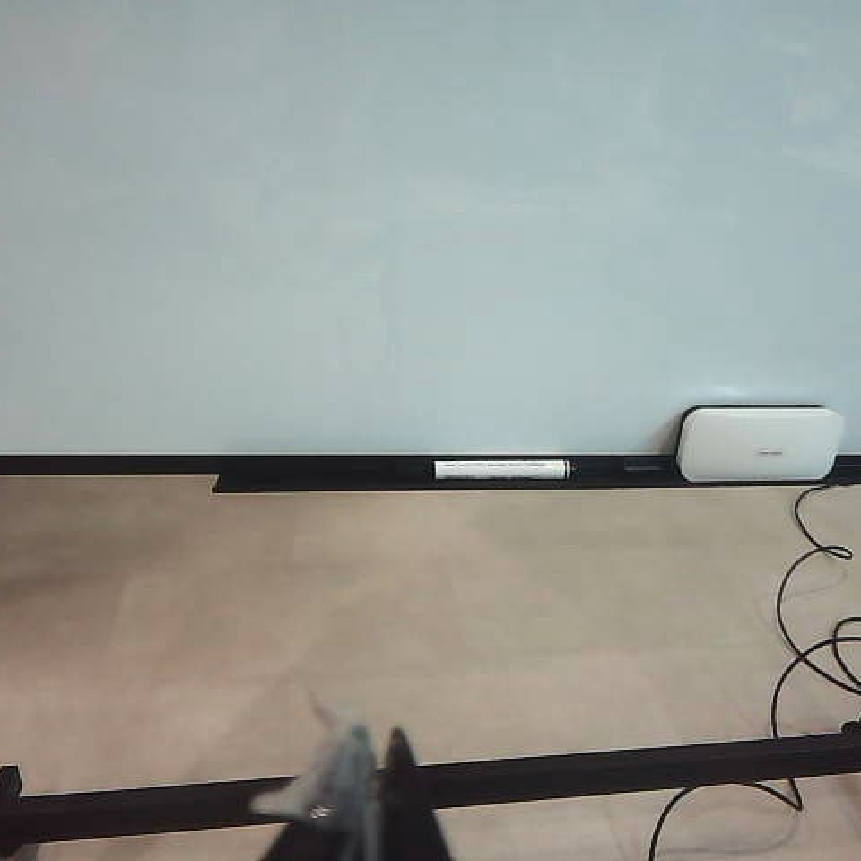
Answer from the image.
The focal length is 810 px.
**Question:** Please, the length of the white rounded box (metres)?
**Answer:** Looks like 0.132 meters.

